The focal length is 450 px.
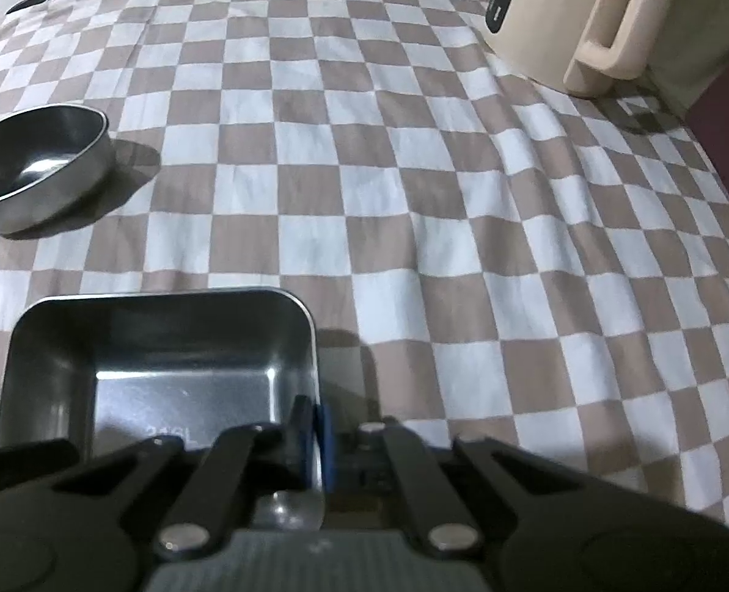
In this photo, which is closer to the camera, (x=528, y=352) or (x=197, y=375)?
(x=197, y=375)

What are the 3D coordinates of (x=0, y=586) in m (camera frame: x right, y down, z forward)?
(-0.044, 0.036, 0.033)

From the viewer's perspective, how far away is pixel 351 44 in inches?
13.39

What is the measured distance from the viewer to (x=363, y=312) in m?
0.232

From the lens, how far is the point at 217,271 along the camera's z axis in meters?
0.231

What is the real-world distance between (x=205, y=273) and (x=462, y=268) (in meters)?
0.141

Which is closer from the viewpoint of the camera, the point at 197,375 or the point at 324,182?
the point at 197,375

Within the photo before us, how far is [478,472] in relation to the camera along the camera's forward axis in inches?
2.93

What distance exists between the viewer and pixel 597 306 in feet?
0.822

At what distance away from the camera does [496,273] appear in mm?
252

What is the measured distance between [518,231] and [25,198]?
11.42 inches

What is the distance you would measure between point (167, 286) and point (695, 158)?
478 millimetres

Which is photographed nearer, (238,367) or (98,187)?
(238,367)

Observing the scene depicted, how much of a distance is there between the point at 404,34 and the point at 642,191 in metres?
0.245

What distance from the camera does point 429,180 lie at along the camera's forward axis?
0.912 ft

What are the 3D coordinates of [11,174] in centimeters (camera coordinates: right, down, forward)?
(-23.1, -8.3, 22.2)

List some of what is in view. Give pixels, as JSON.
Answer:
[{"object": "rectangular steel tray", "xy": [173, 339]}]

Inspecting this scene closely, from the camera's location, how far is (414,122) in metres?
0.302
